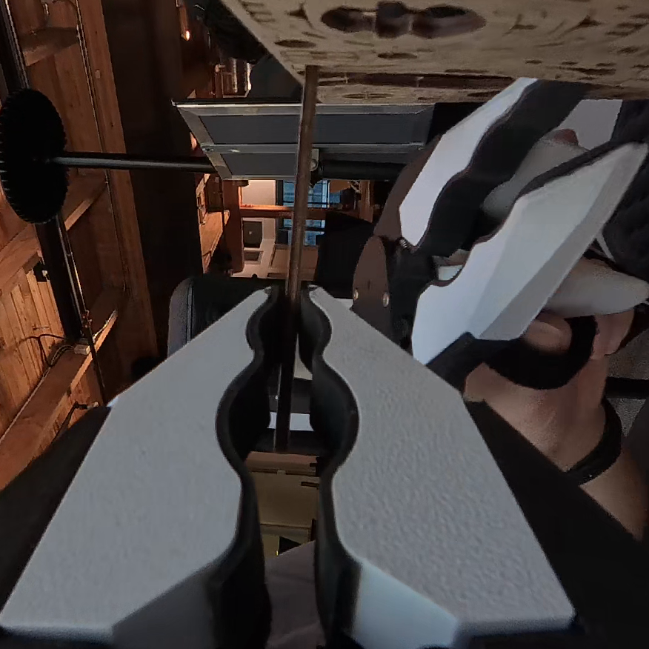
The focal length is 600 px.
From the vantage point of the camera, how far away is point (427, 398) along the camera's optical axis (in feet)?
0.319

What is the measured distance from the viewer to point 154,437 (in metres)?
0.087

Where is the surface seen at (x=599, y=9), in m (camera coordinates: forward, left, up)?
(0.079, -0.034, 0.040)

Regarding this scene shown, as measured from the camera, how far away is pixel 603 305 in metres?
0.187

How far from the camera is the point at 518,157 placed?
0.588 ft

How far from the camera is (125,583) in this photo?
6.6cm

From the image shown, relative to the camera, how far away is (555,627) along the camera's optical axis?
65mm

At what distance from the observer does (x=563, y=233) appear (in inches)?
5.87

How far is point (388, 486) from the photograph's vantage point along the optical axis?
0.264 feet

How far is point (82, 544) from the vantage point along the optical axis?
0.232 feet

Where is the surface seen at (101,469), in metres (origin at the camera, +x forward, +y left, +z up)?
(0.081, 0.031, -0.021)
